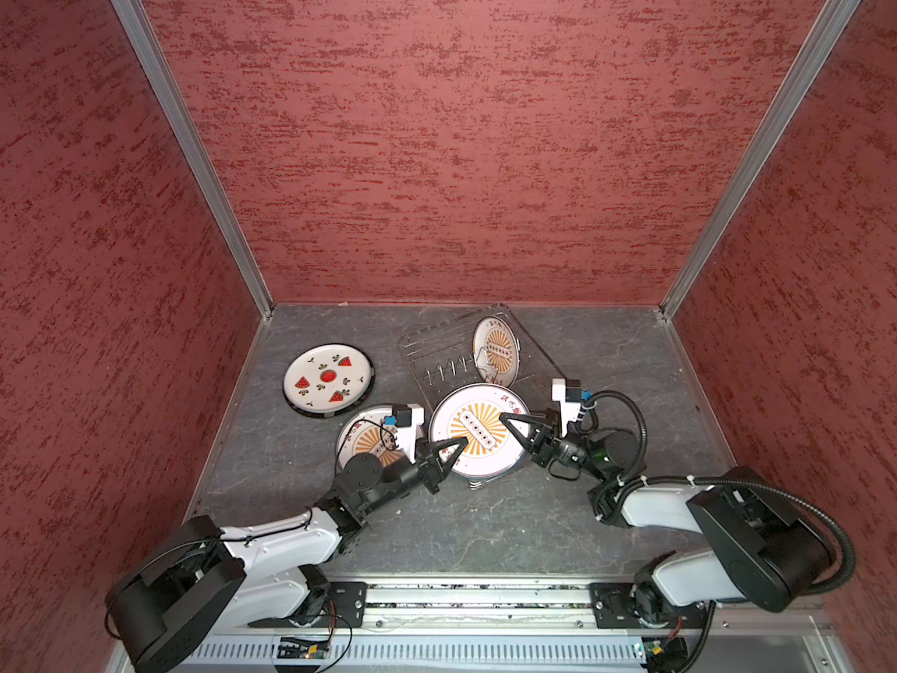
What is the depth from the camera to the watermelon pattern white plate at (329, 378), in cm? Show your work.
Actual size ≈ 22.2 cm
Edges: (284, 390), (374, 365)
Apparent size = √((374 − 284)² + (390 − 365)²) = 93 px
Focal length ≈ 420 px
Depth = focal length × actual size / apparent size = 420 × 22.2 / 93 = 100.3 cm
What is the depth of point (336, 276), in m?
1.206
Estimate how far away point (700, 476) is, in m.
0.925
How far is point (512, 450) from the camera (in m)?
0.744
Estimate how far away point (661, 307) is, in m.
1.293
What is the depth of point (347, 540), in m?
0.628
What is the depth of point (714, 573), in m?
0.533
